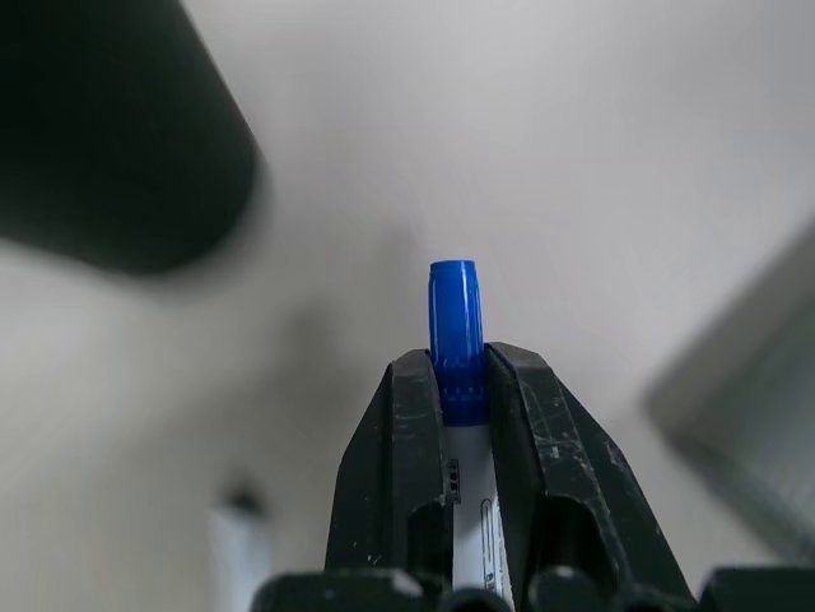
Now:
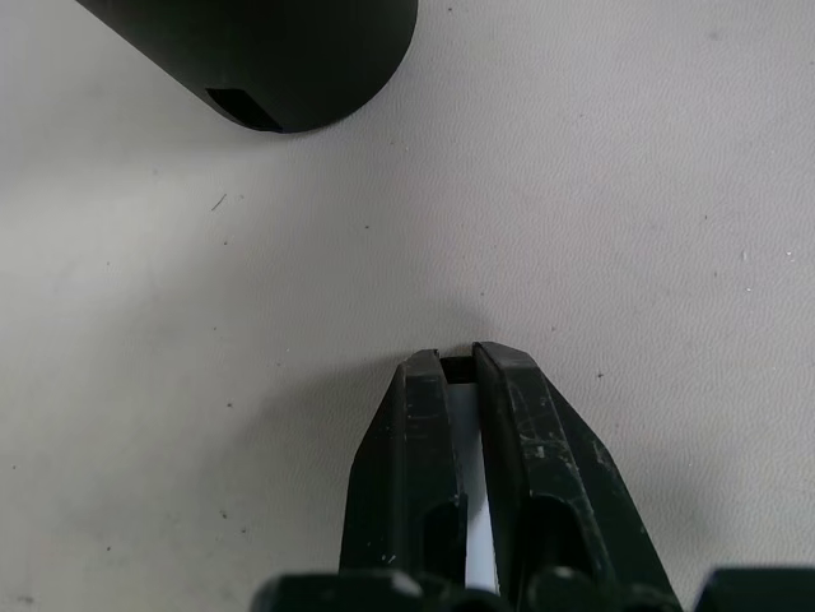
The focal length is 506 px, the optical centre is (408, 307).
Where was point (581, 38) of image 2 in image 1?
[434, 229]
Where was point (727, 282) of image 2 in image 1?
hidden
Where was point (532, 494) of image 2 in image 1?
on the gripper
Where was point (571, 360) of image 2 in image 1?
hidden
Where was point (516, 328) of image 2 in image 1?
hidden
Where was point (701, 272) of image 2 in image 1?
hidden
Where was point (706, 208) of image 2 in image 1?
hidden
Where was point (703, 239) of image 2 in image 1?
hidden
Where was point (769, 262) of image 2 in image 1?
hidden
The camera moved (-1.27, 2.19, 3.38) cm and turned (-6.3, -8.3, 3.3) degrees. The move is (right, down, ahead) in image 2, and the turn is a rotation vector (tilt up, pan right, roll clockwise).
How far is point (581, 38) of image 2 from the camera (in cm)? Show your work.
In image 1: (434, 229)
Lens distortion: small
Without the rotation = (434, 229) rotated by (6.3, 8.3, -3.3) degrees = (504, 165)
Parallax in y = 165 - 38 = 127 px
Pixels from centre = 165 - 307 = -142 px
Depth = (focal length × move down - pixels from centre × move ahead) / parallax = (506 × 2.19 - (-142) × 3.38) / 127 = (1108.14 - (-479.96)) / 127 = 1588.1 / 127 = 12.5 cm
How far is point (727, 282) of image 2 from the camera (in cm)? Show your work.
In image 1: hidden, so can't triangulate
Estimated depth ≈ 11.2 cm
